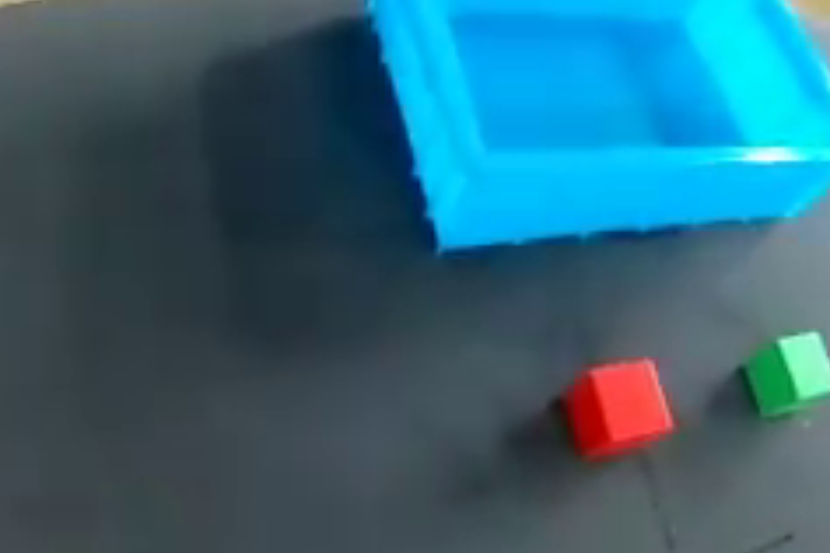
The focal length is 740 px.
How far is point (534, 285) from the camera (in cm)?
32.9
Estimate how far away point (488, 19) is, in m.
0.381
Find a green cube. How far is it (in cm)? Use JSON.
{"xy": [789, 372], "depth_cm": 31.4}
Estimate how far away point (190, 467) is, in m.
0.260
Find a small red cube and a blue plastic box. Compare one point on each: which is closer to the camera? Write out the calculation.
Small red cube: at (618, 407), depth ≈ 28.1 cm
Blue plastic box: at (600, 75), depth ≈ 39.1 cm
Comparison: 28.1 < 39.1
Answer: small red cube
